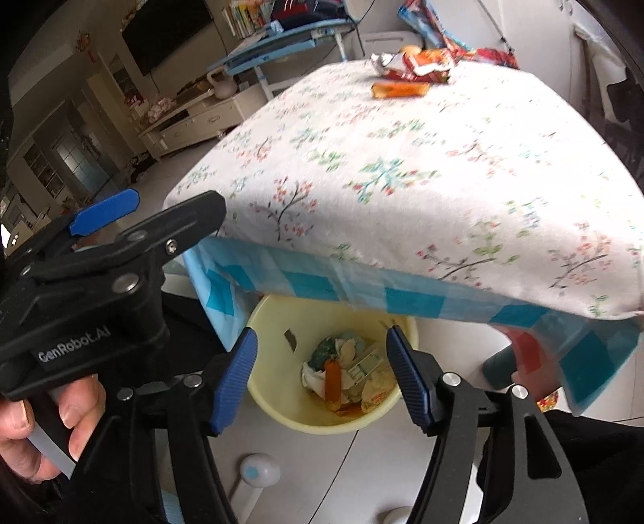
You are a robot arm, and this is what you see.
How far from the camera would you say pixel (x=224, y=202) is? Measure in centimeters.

10.2 centimeters.

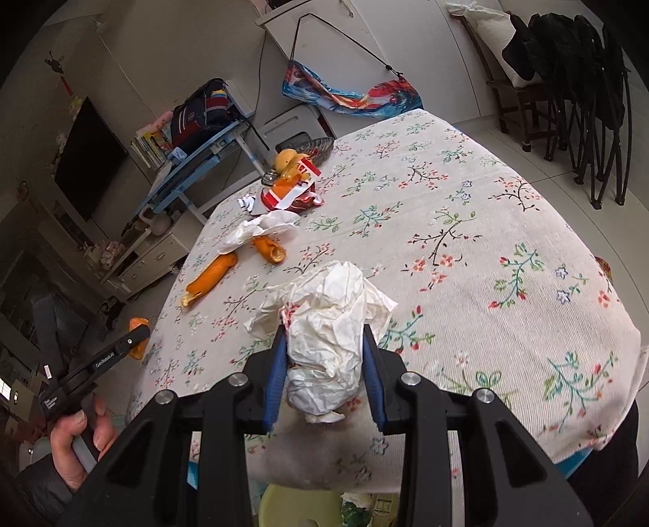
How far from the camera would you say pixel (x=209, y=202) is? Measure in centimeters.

146.9 centimeters.

